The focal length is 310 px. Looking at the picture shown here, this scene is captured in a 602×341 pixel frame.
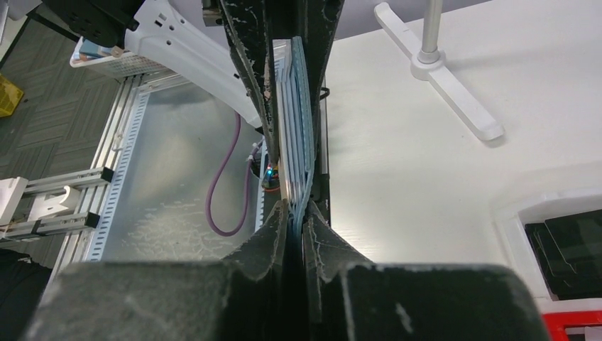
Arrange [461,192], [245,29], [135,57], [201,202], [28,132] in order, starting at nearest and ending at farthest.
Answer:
1. [245,29]
2. [461,192]
3. [201,202]
4. [135,57]
5. [28,132]

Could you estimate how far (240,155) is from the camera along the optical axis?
0.606m

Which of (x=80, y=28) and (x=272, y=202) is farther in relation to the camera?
(x=272, y=202)

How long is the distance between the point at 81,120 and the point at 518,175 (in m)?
2.695

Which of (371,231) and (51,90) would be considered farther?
(51,90)

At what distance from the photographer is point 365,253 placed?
0.275ft

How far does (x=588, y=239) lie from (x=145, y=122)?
33.00 inches

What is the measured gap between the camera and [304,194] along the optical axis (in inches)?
4.83

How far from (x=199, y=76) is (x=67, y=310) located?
38.6 centimetres

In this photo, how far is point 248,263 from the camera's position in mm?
74

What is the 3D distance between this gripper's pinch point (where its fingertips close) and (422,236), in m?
0.342

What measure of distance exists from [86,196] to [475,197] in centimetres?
78.0

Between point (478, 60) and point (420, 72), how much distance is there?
10.0cm

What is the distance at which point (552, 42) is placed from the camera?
497 mm

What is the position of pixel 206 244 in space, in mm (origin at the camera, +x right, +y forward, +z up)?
(-165, 541, -129)

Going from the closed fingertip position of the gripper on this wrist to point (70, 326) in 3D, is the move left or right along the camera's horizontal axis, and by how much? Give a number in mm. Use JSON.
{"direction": "left", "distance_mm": 21}

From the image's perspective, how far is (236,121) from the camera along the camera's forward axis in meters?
0.632

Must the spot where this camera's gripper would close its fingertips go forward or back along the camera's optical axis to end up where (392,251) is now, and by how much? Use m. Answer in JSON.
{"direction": "forward", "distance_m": 0.288}

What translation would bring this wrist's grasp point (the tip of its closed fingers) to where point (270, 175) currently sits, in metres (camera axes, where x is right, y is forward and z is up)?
(-0.050, 0.404, 0.009)

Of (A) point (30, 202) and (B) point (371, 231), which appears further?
(A) point (30, 202)

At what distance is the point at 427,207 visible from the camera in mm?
448

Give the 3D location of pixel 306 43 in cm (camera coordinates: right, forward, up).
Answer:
(0.3, 13.8, 5.8)

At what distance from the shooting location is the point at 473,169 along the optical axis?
1.476 ft

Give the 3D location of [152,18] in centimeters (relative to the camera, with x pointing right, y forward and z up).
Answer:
(-16.7, 34.5, 17.4)

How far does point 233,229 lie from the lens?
53.8cm

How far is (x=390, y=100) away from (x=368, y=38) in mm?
171

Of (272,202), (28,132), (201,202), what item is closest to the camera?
(272,202)
